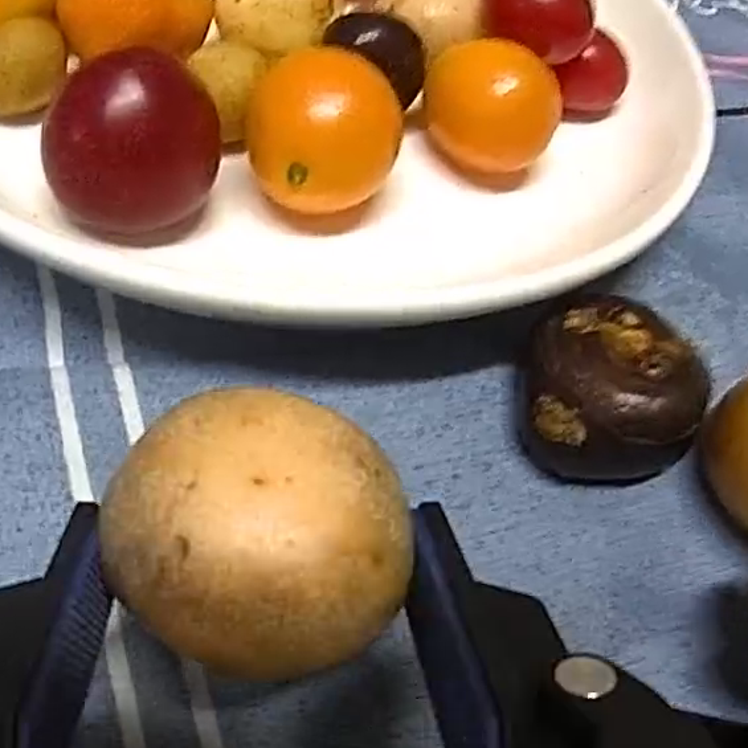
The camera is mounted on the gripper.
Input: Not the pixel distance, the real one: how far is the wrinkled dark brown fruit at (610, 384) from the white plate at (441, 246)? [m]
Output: approximately 0.060m
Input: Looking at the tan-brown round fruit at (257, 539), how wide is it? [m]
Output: approximately 0.043m
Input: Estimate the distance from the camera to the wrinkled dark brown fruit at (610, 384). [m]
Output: approximately 0.155m
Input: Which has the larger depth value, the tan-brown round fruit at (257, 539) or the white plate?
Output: the white plate
